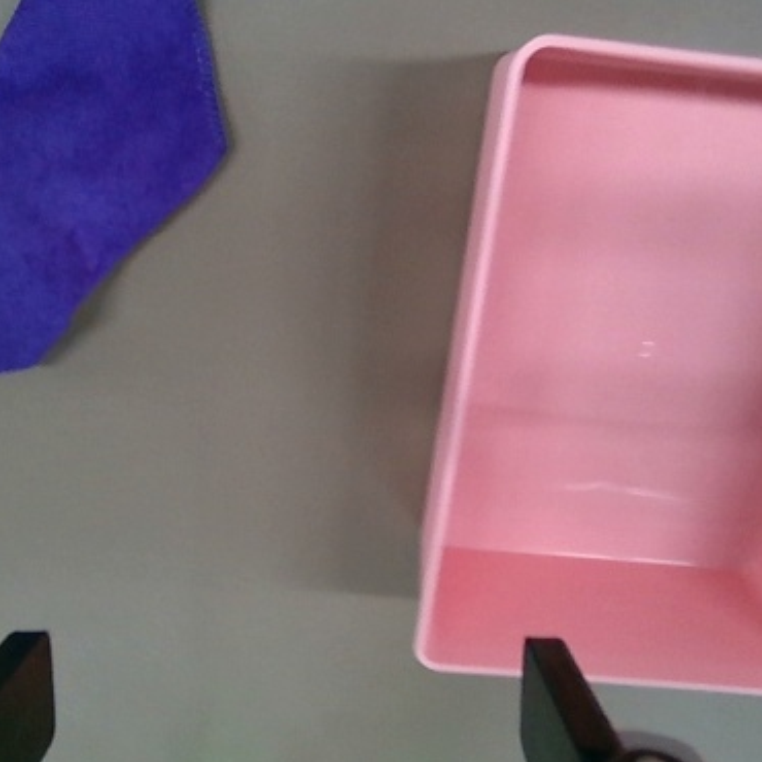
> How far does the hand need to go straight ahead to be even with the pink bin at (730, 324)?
29.2 centimeters.
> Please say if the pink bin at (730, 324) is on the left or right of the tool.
Right.
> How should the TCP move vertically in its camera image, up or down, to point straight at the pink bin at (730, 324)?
Up.
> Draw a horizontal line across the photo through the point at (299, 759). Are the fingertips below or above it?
Above.
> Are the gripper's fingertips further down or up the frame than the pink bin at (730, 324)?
Down.
